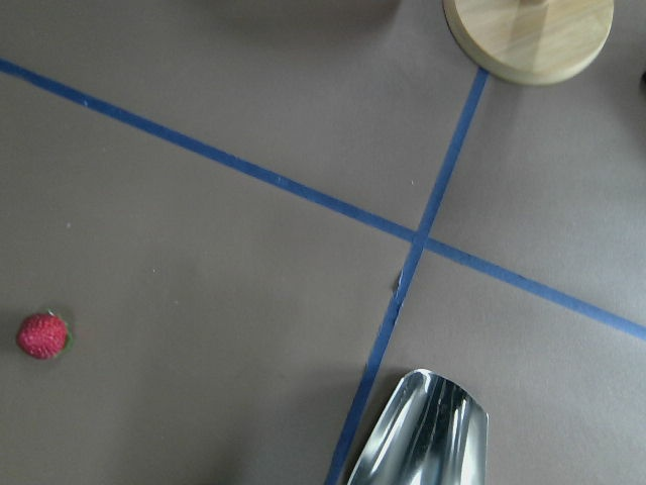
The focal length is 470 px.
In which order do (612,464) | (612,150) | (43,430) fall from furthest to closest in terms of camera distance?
(612,150) > (612,464) > (43,430)

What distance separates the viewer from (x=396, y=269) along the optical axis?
0.371 metres

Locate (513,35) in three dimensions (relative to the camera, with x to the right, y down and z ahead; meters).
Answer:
(0.159, -0.172, 0.392)

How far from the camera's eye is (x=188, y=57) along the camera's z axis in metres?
0.380

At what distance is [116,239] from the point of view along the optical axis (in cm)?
35.7

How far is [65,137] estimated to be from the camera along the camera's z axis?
36.4cm

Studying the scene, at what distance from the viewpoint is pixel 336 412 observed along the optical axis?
354 millimetres

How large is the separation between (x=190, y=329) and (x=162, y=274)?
0.156 feet

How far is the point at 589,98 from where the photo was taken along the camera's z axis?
1.320 feet

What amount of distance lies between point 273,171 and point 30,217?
7.37 inches

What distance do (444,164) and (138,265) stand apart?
0.256m

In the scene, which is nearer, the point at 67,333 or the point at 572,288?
the point at 67,333

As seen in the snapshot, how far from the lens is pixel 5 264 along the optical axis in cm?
34.9

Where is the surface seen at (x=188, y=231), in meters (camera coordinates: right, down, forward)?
(-0.106, -0.007, 0.362)

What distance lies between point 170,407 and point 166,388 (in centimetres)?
1.4

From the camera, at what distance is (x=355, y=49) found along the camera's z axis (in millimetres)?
392

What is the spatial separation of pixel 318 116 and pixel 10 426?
1.073 ft

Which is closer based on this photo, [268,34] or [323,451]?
[323,451]

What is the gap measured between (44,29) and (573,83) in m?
0.443

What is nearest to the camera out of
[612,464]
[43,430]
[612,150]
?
[43,430]

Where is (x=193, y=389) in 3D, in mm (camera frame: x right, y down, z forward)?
(-98, 111, 348)

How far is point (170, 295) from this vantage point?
1.165 ft

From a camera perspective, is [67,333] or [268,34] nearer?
[67,333]
